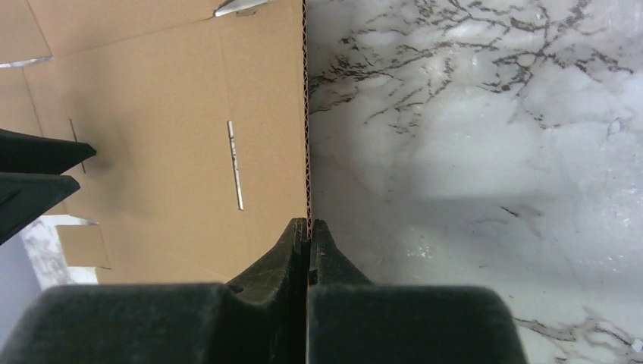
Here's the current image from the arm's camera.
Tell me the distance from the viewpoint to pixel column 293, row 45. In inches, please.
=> 6.5
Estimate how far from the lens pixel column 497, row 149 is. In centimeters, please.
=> 12.7
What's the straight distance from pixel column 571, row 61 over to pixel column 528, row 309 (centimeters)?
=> 9.7
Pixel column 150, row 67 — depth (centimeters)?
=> 24.2
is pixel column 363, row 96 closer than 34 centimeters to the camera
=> yes
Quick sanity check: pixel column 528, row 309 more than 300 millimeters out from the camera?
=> no
